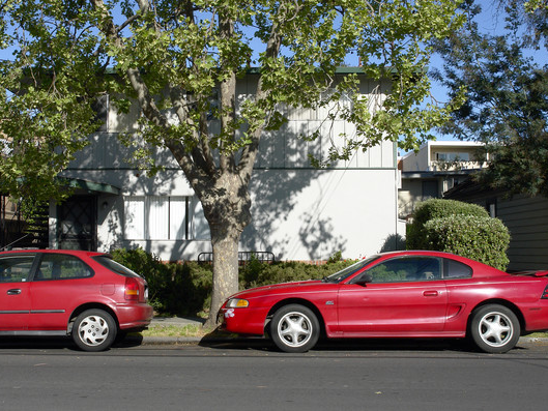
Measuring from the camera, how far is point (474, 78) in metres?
17.7

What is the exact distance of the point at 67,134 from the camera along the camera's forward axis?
393 inches

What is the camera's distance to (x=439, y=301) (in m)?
8.59

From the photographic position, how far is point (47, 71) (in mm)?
11060

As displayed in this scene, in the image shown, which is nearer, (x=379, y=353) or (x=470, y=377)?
(x=470, y=377)

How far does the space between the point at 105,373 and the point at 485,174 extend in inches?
519

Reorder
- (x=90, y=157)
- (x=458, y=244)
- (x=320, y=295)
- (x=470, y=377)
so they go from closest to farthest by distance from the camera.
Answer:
1. (x=470, y=377)
2. (x=320, y=295)
3. (x=458, y=244)
4. (x=90, y=157)

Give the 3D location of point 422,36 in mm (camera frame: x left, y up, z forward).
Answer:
(-2476, 2827, 10063)

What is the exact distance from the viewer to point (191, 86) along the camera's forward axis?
9.31 metres

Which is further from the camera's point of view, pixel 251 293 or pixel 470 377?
pixel 251 293

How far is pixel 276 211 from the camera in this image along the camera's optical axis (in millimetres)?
16188

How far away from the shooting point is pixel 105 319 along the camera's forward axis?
28.7 ft

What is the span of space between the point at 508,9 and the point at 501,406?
12.0m

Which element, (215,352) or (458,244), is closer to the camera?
(215,352)

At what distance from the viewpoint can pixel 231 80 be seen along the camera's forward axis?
1084 centimetres

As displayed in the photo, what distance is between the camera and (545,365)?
779 centimetres

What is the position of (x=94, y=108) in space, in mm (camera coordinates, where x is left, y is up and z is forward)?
(4921, 2675, 16139)

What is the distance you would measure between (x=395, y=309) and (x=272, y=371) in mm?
2167

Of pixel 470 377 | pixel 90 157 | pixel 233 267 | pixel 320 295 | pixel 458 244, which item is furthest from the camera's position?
pixel 90 157

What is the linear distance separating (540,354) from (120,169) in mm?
11299

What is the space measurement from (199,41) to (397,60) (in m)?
3.48

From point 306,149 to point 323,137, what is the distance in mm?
601

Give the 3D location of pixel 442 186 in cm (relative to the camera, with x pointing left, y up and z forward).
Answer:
(-833, 92, 2974)
